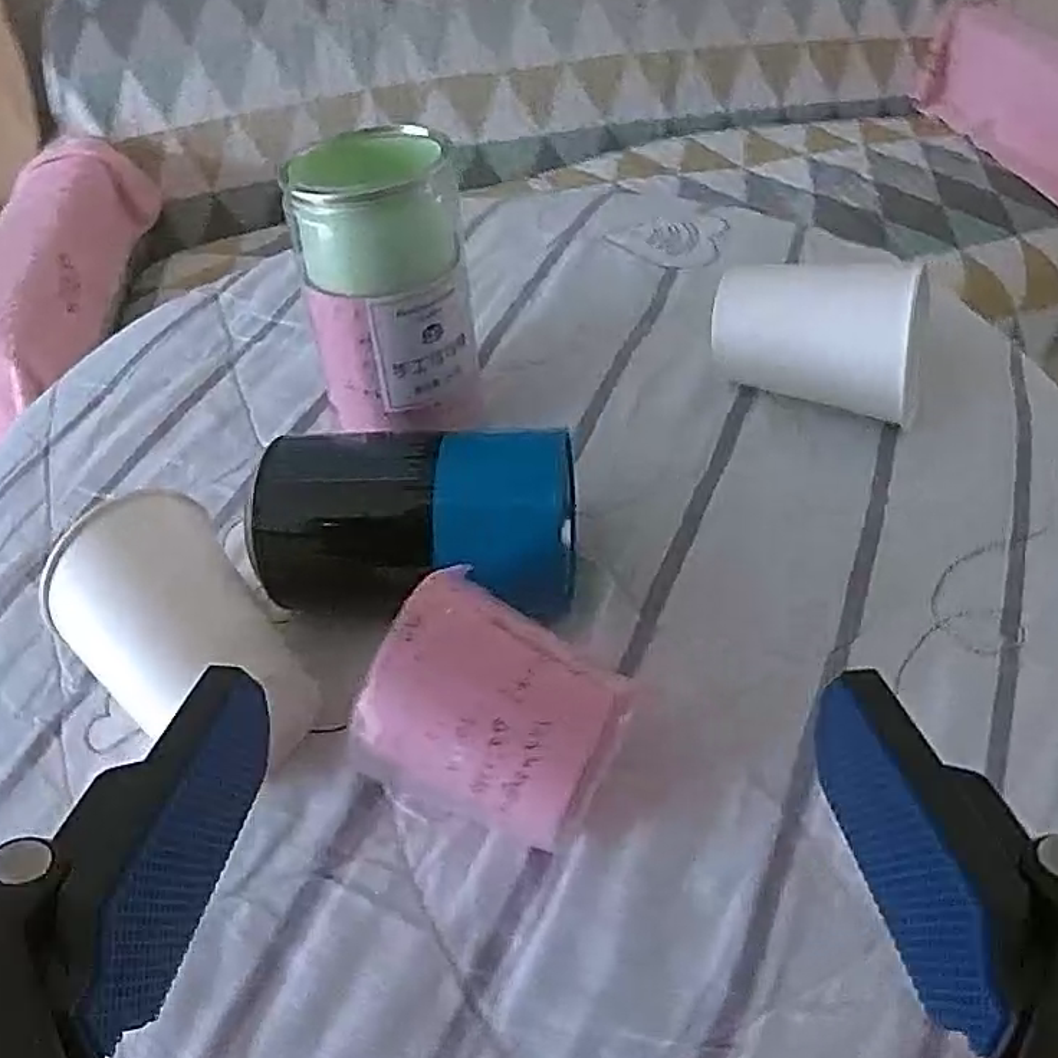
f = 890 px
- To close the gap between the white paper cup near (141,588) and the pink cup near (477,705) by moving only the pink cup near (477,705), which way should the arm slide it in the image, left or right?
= left
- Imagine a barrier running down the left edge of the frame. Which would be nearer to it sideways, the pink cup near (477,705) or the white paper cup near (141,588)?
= the white paper cup
